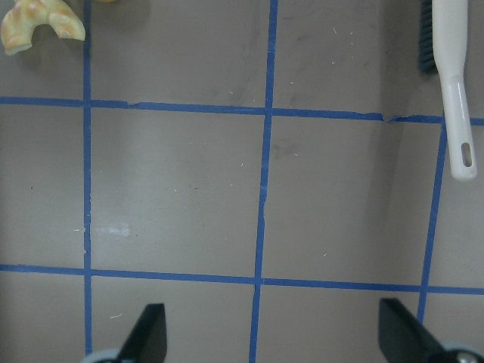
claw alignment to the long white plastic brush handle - Right: 9 in, up: 9 in.
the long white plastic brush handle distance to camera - 16 in.
